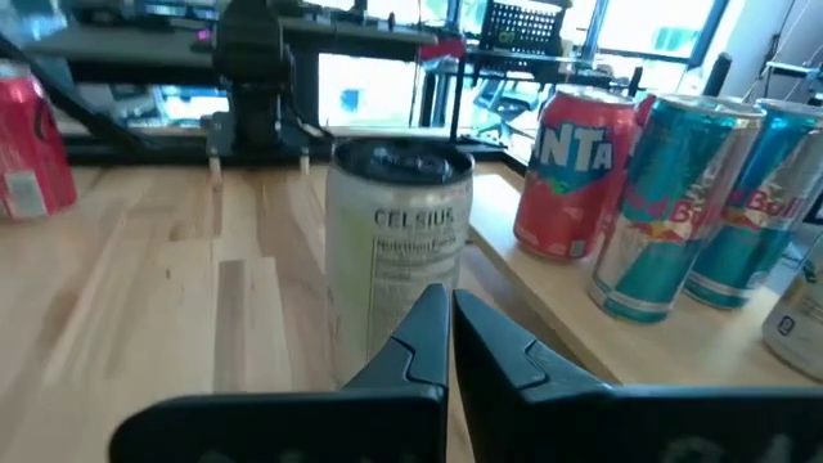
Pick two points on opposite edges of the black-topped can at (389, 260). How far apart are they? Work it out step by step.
Physical size ≈ 5.1 cm
Opposite edges: (325, 257), (458, 265)
Size in pixels = √((458 - 325)² + (265 - 257)²) = 133 px
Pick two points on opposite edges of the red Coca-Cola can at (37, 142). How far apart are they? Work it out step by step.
Physical size ≈ 11.2 cm
Opposite edges: (37, 81), (37, 216)
Size in pixels = 216 - 81 = 135 px
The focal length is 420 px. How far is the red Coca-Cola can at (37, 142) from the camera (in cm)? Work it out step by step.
Depth = focal length × physical size / size in pixels = 420 × 11.2 / 135 = 34.8 cm
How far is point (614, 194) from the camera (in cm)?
29.4
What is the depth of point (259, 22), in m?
0.469
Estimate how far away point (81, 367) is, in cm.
24.0
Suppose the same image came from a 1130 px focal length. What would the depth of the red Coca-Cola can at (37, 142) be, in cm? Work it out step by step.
Depth = focal length × physical size / size in pixels = 1130 × 11.2 / 135 = 93.7 cm
